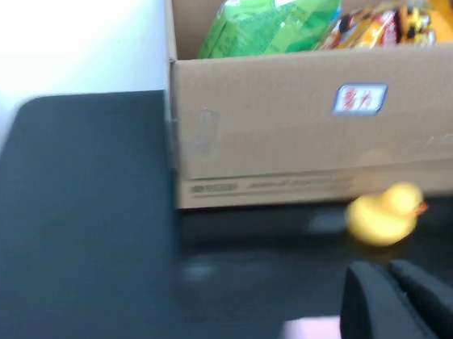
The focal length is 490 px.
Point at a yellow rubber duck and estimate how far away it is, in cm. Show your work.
Position in the image: (382, 219)
Edges: (379, 195), (396, 242)
Apparent span = √((396 - 379)² + (242 - 195)²) = 50 px
Physical span ≈ 4.3 cm
Distance from the camera = focal length × physical span / apparent span = 490 × 4.3 / 50 = 42.1 cm
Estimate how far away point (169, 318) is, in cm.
35.9
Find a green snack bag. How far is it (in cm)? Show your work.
Position in the image: (276, 14)
Edges: (216, 17), (340, 9)
Apparent span = √((340 - 216)² + (17 - 9)²) = 124 px
Physical span ≈ 10.8 cm
Distance from the camera = focal length × physical span / apparent span = 490 × 10.8 / 124 = 42.7 cm
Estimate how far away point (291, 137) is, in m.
0.399
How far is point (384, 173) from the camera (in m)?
0.433
